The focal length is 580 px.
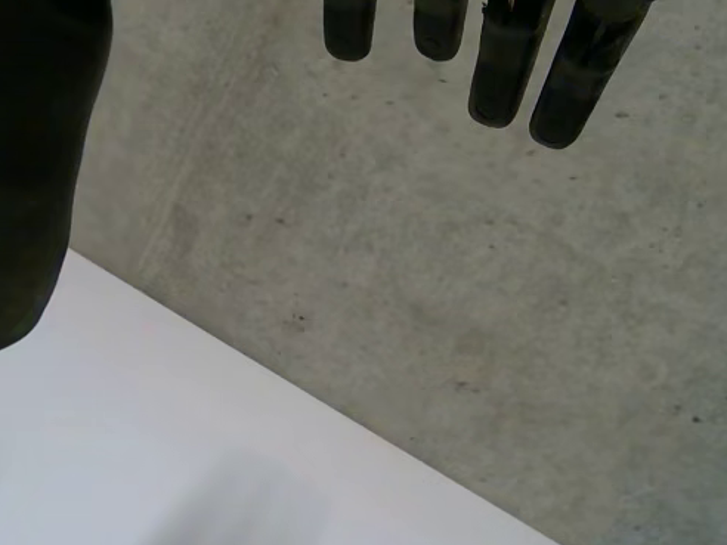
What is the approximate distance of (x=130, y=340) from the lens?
0.608 m

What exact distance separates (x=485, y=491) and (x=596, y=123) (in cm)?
43.5

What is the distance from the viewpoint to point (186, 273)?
0.706m

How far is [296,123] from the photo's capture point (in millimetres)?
655

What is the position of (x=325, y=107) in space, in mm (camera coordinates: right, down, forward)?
(-43, -185, 648)

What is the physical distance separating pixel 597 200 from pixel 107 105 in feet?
1.877

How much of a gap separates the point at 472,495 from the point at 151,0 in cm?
68.8

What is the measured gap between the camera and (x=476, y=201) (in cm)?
64.5

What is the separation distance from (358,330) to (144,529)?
344mm

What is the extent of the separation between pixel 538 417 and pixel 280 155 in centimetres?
42.1

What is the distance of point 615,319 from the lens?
0.648 meters

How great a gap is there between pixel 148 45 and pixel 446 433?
577mm

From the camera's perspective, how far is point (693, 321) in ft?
2.092

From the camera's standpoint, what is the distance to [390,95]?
636 millimetres

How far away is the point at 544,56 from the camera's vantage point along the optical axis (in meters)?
0.612

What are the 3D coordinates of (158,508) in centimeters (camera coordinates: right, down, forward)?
(-15.3, 17.7, 42.5)

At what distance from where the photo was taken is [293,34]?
638 mm

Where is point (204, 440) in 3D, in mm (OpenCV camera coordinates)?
(-145, 154, 525)
